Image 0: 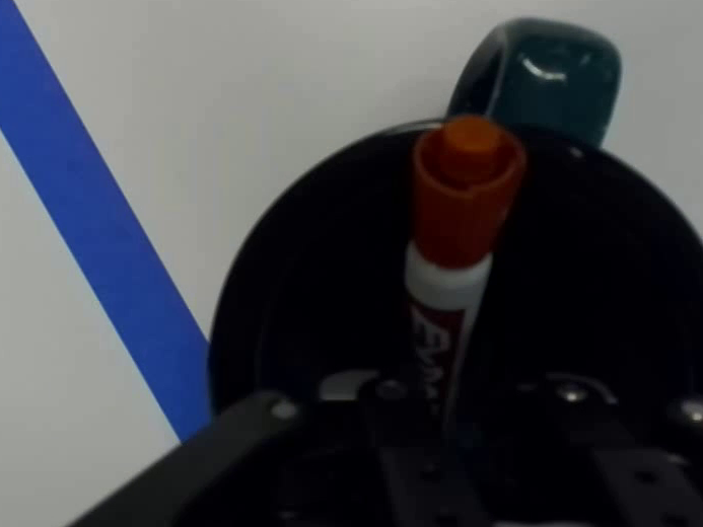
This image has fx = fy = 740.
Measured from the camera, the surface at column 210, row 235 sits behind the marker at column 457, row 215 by 106 millimetres.
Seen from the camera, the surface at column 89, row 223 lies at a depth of 233 millimetres.
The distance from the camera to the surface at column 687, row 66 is 239 millimetres.
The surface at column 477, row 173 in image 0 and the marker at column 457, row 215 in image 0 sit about 8 millimetres from each other.
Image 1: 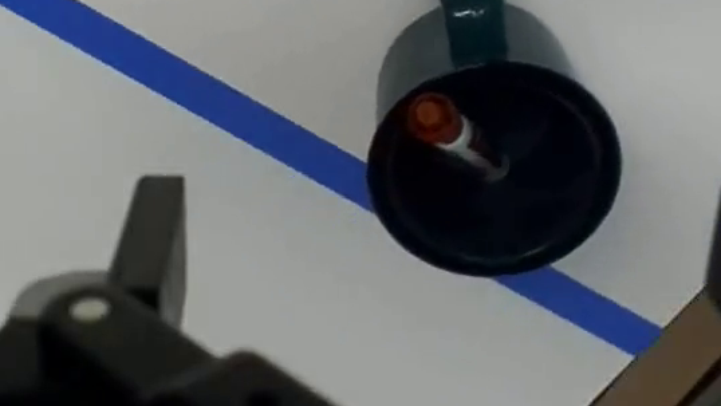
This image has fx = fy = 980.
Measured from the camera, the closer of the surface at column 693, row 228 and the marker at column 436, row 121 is the marker at column 436, row 121.
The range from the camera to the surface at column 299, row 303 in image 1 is 570 millimetres.
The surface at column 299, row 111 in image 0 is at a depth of 234 millimetres.
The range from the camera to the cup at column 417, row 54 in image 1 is 431 millimetres.
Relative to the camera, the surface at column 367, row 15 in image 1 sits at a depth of 479 millimetres.
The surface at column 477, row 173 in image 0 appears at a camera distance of 125 millimetres.
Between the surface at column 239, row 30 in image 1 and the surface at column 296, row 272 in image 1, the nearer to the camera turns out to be the surface at column 239, row 30 in image 1.
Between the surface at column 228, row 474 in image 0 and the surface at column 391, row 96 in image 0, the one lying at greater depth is the surface at column 391, row 96 in image 0.
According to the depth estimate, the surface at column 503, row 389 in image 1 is 598 millimetres from the camera.
